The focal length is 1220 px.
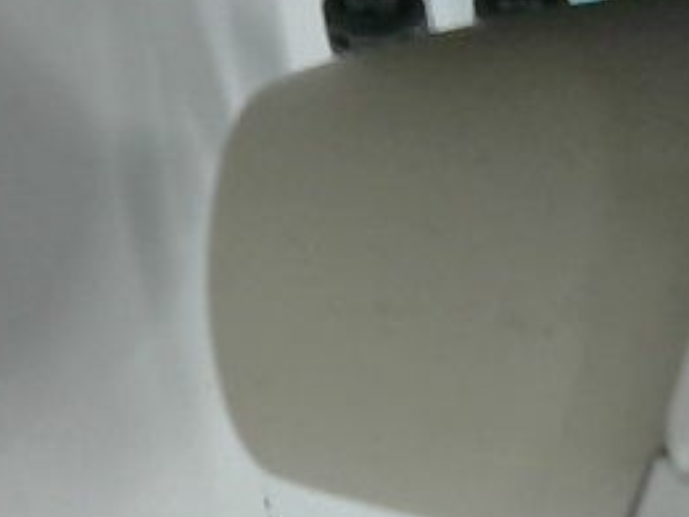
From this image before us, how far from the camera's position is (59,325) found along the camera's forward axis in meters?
0.200

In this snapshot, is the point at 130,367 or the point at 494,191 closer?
the point at 494,191

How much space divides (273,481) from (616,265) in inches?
7.18

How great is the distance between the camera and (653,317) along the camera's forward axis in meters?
0.106

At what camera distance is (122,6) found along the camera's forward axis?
224 mm

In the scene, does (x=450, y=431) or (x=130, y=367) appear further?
(x=130, y=367)

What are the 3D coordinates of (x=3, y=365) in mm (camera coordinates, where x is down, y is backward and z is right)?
(16, -186, -49)

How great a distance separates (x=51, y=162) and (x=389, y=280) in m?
0.097

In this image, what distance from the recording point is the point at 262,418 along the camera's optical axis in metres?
0.132

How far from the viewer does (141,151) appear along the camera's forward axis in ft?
0.748

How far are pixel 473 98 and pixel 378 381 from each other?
2.9 centimetres

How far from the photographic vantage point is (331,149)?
125 millimetres

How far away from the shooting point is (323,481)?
13.9 cm

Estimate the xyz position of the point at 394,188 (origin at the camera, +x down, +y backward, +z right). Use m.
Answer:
(-0.007, -0.119, 0.005)

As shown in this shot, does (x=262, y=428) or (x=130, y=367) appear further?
(x=130, y=367)

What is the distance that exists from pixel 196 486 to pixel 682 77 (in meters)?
0.159

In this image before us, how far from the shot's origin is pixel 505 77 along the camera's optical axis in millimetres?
119

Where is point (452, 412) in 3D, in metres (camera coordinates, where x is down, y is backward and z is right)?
(0.015, -0.117, 0.010)

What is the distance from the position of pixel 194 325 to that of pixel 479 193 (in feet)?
0.452

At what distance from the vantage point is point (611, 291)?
10.8 centimetres
